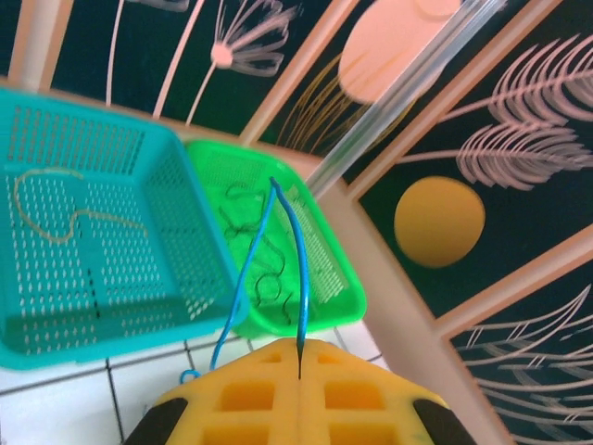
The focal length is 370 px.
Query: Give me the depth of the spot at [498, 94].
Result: approx. 649 millimetres
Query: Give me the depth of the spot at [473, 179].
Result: approx. 676 millimetres
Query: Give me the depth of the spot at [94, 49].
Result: approx. 458 millimetres
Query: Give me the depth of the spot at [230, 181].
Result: approx. 729 millimetres
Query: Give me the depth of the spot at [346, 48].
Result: approx. 631 millimetres
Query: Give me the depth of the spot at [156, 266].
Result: approx. 533 millimetres
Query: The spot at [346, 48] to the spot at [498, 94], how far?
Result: approx. 286 millimetres
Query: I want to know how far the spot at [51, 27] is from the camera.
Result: approx. 419 millimetres
